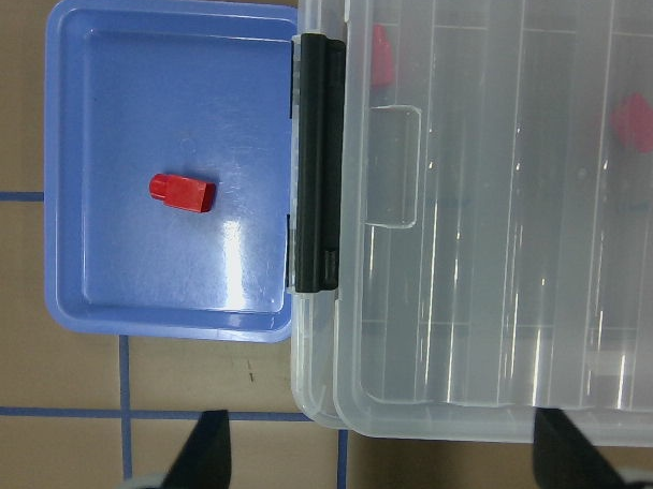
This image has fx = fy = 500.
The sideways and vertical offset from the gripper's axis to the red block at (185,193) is 17.2 cm left and 6.4 cm up.
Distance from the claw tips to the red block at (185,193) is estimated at 38.5 cm.
